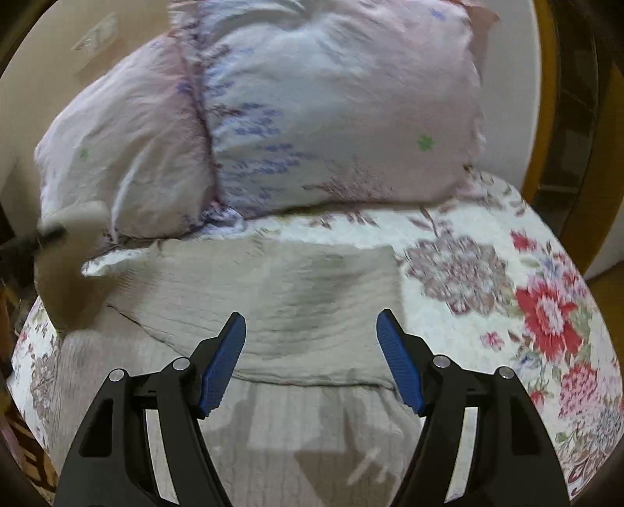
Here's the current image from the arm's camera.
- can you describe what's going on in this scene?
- a cream, ribbed piece of clothing is laid out and partly folded on a bed or similar padded surface with a floral cover. two large pale pillows with bluish-purple patterns sit behind it. a black gripper with blue pads is in front, and another dark tool seems to be lifting part of the fabric on the left.
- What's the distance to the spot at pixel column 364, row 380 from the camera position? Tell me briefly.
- About 17.1 cm from the camera.
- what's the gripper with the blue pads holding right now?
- nothing, it's open and empty
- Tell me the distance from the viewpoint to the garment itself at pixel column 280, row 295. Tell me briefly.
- Maybe 24.3 cm.
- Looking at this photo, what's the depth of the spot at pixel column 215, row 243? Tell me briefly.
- Maybe 31.6 cm.
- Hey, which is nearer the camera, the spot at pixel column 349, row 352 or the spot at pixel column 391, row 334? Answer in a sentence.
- The spot at pixel column 391, row 334 is closer.
